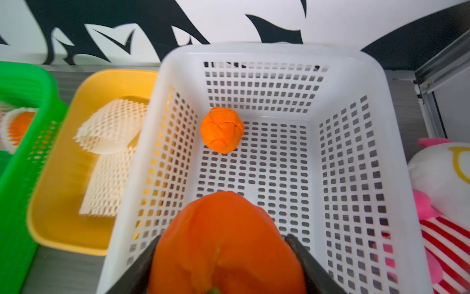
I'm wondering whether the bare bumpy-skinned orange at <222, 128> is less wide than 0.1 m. yes
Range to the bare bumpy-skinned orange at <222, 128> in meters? about 0.223 m
